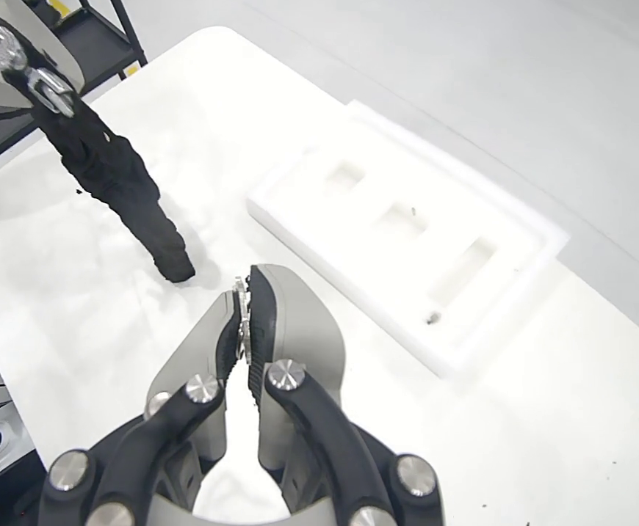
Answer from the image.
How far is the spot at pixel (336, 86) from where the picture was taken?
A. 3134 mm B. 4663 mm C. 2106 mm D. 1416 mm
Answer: D
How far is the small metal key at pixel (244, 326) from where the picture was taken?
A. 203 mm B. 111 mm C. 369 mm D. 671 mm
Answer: B
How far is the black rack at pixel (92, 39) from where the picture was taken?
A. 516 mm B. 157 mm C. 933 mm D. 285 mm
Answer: C
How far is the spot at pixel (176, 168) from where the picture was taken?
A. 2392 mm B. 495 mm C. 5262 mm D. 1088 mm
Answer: B
